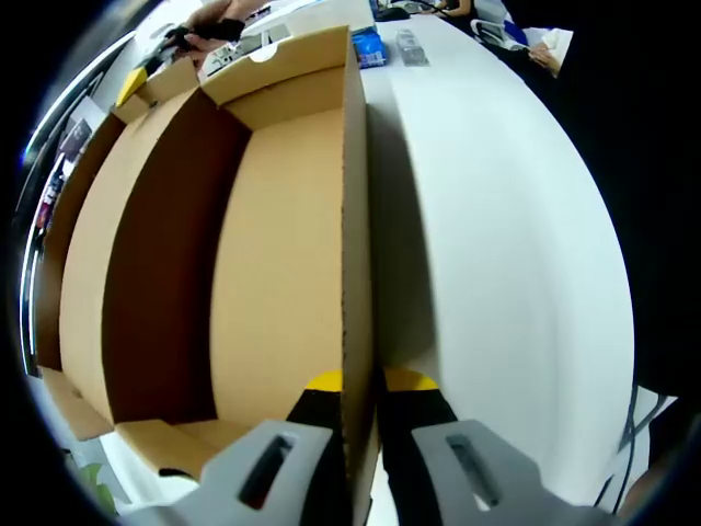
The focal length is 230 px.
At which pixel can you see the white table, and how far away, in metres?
[493,252], 0.135 metres

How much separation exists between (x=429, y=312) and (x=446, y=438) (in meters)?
0.09

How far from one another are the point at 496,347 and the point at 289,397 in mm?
135

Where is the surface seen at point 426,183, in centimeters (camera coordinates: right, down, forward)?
(4.3, -6.0, 15.7)

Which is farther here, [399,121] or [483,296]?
[399,121]

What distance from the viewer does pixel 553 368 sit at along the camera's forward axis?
0.342 ft

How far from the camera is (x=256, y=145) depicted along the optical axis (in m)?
0.20

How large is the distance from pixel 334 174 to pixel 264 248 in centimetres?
7.9

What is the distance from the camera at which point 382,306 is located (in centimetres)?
13.7

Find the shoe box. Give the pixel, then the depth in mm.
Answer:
(274, 241), 163 mm

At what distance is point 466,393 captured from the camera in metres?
0.11

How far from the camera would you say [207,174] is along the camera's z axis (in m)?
0.17

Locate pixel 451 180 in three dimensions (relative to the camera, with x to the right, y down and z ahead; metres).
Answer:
(0.063, -0.063, 0.154)

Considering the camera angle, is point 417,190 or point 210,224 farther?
point 210,224

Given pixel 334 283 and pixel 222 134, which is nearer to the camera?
pixel 334 283

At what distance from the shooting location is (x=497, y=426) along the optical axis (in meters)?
0.10

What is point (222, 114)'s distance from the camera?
6.71 inches

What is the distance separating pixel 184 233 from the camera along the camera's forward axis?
0.498ft

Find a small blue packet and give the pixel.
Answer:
[369,47]

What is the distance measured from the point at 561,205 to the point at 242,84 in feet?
1.00
